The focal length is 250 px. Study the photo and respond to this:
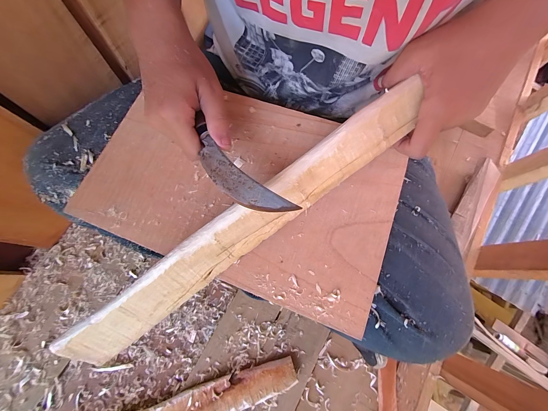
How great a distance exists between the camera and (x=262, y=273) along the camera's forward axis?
23.6cm

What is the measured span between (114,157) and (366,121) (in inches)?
10.85

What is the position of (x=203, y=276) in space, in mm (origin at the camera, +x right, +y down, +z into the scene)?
(-65, 66, 231)

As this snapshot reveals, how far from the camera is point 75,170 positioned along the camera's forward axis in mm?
299

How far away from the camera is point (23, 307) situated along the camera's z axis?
0.422 m

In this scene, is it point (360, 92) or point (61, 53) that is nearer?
point (360, 92)

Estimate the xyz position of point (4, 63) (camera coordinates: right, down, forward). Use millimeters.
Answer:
(-310, -164, 284)

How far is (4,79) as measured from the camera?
29.1cm

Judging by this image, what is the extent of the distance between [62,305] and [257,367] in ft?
1.144

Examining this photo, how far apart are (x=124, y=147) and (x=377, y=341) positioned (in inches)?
13.61

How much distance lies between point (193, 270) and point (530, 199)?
1675 mm

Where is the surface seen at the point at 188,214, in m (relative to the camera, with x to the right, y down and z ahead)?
(-0.089, 0.010, 0.259)

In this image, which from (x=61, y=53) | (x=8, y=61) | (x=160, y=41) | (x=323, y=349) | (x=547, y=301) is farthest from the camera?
(x=547, y=301)

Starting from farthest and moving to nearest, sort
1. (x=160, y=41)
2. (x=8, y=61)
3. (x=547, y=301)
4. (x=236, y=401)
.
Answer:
1. (x=547, y=301)
2. (x=236, y=401)
3. (x=8, y=61)
4. (x=160, y=41)

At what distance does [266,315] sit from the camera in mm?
440

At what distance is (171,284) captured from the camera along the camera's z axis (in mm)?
222

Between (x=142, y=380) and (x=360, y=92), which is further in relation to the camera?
(x=142, y=380)

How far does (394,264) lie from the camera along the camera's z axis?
0.253 meters

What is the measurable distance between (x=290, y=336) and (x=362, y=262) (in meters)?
0.267

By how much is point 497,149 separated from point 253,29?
0.585 metres

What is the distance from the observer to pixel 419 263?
9.64 inches

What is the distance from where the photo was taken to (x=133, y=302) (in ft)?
0.708

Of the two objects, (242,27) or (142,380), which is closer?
(242,27)
